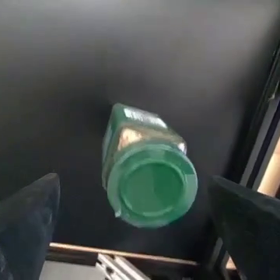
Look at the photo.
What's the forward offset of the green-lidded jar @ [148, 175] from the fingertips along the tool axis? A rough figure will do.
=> ~2 centimetres.
